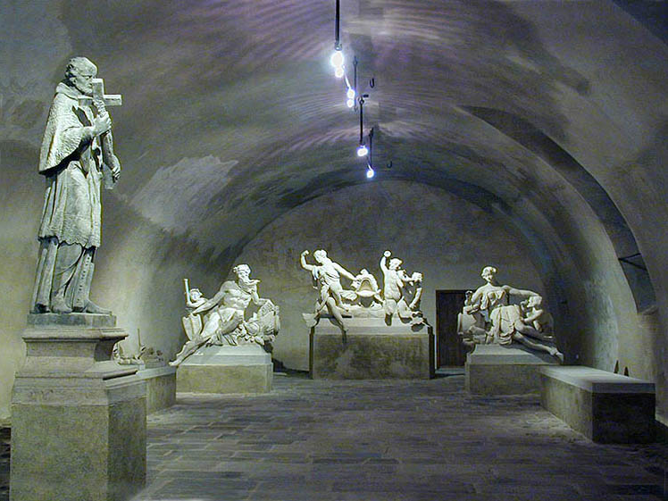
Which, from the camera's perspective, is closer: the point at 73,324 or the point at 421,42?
the point at 73,324

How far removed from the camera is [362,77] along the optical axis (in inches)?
477

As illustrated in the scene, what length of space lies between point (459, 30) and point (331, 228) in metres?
12.4

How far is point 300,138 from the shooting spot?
602 inches

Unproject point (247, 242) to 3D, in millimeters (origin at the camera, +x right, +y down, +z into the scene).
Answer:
(-2394, -223, 21234)

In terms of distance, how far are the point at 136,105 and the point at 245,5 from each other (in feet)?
8.25

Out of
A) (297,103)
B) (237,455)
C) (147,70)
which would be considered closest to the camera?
(237,455)

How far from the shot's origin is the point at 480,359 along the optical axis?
43.9ft

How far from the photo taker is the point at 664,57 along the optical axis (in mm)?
6957

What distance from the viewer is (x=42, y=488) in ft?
17.2

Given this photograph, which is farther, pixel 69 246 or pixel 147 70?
pixel 147 70

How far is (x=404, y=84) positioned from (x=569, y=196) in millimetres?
4157

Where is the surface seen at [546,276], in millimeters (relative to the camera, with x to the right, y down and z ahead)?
(5531, 673, 19844)

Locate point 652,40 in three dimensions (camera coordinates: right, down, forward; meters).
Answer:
(2.85, -1.88, 6.84)

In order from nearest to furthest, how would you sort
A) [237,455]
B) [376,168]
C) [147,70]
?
[237,455] → [147,70] → [376,168]

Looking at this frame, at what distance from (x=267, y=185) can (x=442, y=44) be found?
8627 millimetres

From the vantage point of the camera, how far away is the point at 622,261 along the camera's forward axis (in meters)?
13.1

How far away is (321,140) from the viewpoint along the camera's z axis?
1590cm

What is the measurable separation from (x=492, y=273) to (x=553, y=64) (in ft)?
21.8

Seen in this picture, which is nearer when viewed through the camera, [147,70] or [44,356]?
[44,356]

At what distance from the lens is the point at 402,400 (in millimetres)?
12500

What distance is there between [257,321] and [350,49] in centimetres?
572

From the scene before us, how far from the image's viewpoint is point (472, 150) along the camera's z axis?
51.3 ft
